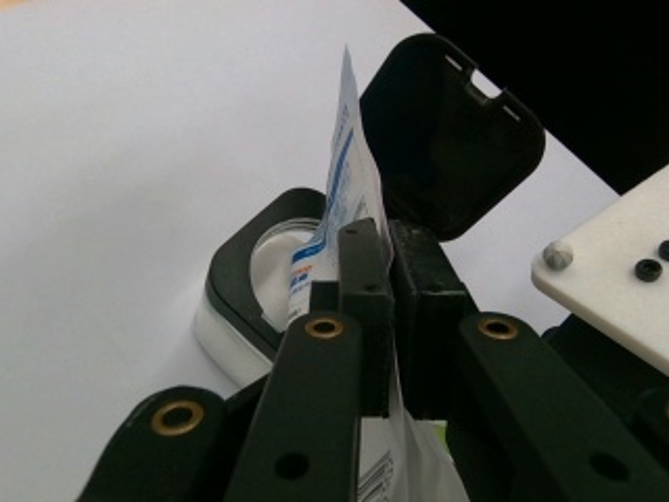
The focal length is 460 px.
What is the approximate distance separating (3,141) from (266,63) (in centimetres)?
18.7

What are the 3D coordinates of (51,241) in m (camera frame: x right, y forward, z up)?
(-0.151, 0.241, 0.005)

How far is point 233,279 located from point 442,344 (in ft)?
0.377

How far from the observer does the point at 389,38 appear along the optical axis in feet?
1.400

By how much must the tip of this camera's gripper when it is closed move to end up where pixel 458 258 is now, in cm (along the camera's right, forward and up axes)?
(8.2, 22.4, -0.3)

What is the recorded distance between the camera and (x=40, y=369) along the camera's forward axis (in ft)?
0.701

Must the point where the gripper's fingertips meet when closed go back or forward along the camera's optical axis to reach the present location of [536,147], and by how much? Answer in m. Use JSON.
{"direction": "forward", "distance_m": 0.059}

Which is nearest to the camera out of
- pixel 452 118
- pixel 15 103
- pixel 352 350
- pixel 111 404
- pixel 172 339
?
pixel 352 350

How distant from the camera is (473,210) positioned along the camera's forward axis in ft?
0.638

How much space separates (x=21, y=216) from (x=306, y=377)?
0.799 feet

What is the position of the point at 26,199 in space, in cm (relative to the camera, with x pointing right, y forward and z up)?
(-16.8, 24.6, 2.8)

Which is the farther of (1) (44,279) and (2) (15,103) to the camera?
(2) (15,103)

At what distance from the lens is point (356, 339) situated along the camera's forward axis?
7.3 centimetres

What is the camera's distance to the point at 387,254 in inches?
4.00

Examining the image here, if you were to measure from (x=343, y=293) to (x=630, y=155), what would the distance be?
2.497 ft

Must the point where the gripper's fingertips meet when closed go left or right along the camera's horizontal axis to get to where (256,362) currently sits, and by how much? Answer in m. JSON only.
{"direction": "left", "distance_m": 0.045}

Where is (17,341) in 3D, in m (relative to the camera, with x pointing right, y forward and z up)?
(-0.151, 0.215, -0.043)

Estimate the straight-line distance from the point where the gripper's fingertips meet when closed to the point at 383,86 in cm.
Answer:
10.2

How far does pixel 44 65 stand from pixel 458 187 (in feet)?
0.885

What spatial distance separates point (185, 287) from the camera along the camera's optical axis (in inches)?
10.05

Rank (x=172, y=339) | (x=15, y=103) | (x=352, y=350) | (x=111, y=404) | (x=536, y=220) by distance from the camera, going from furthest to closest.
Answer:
(x=536, y=220), (x=15, y=103), (x=172, y=339), (x=111, y=404), (x=352, y=350)

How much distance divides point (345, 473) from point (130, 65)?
1.090 feet

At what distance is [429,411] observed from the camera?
85 mm

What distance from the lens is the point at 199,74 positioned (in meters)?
0.327

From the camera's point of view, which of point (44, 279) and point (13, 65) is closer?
point (44, 279)

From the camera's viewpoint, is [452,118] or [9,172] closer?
[452,118]

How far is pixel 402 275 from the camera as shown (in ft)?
0.298
